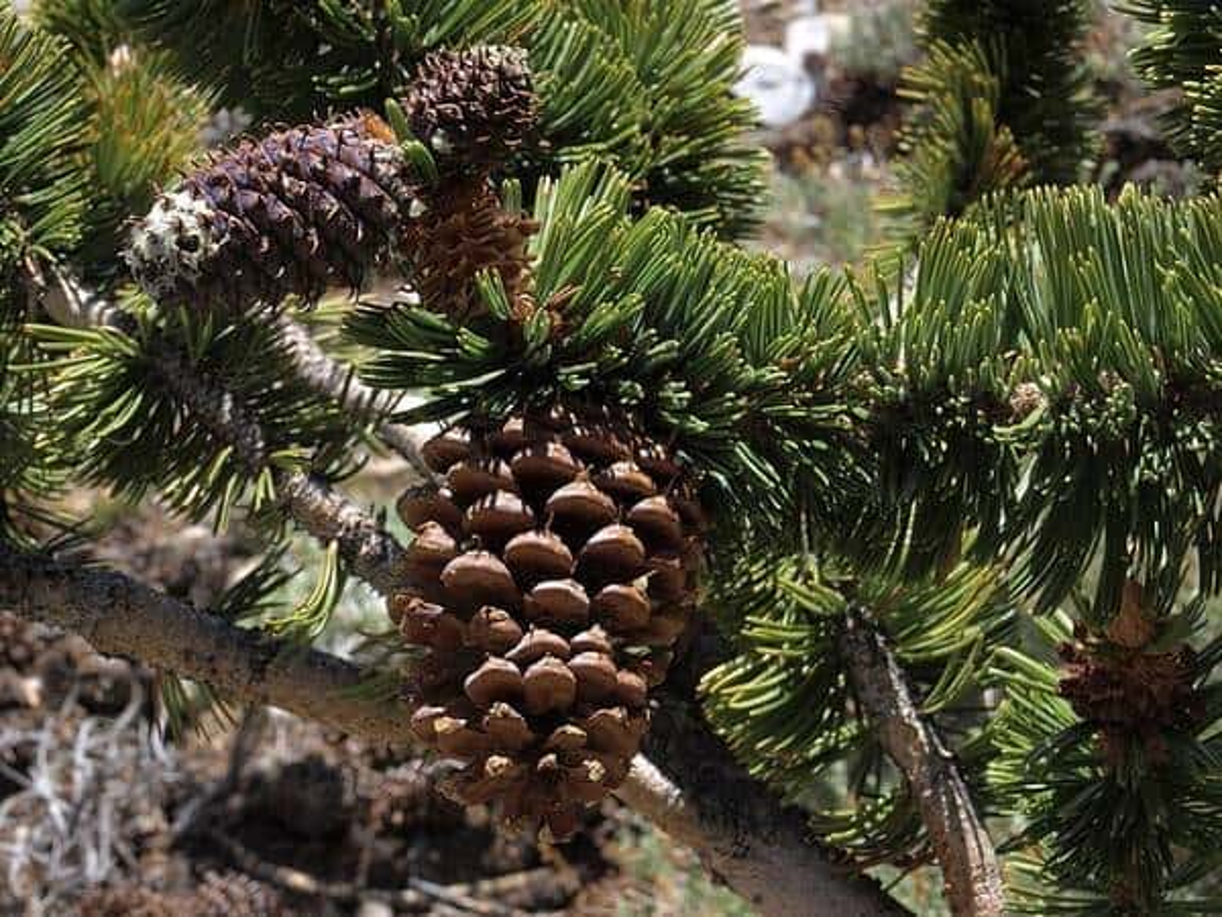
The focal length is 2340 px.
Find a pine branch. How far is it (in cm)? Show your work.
Pixel: (290, 483)
Opposite edges: (155, 355), (402, 583)
Apparent span = sqrt((402 - 155)^2 + (583 - 355)^2) = 336 px
Actual span: about 9.3 cm
Distance from the camera = focal length * actual span / apparent span = 2340 * 9.3 / 336 = 64.8 cm
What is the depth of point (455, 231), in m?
0.50
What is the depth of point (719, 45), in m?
0.66
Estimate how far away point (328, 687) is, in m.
0.66
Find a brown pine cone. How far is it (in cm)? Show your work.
Pixel: (546, 608)
Opposite edges: (518, 820), (567, 416)
Apparent span = sqrt((567 - 518)^2 + (820 - 416)^2) = 407 px
Actual span: about 8.5 cm
Distance from the camera = focal length * actual span / apparent span = 2340 * 8.5 / 407 = 48.9 cm
